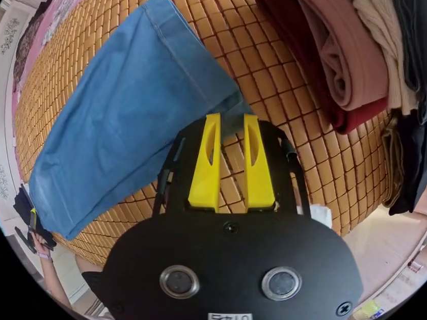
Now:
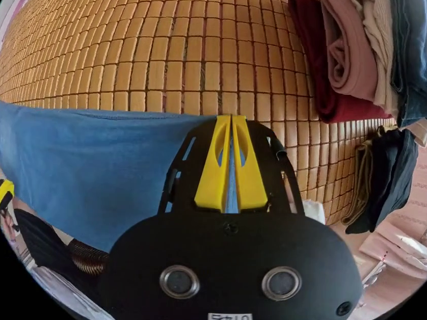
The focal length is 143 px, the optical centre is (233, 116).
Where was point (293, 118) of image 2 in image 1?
[304, 141]
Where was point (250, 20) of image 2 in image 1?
[224, 51]
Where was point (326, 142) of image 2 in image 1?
[347, 148]
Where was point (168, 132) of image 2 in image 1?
hidden
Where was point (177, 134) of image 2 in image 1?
hidden
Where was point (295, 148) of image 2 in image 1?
[314, 168]
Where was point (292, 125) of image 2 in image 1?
[305, 148]
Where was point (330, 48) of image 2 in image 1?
[322, 54]
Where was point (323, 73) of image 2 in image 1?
[323, 83]
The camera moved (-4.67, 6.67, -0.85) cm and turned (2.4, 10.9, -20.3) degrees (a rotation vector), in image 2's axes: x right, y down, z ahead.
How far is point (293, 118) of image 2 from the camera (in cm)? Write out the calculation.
In image 1: (304, 141)
Lens distortion: too large to triangulate
Depth by eye ~ 20.6 cm
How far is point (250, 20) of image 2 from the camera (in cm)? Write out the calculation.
In image 1: (224, 51)
Lens distortion: too large to triangulate
Depth by eye ~ 20.3 cm
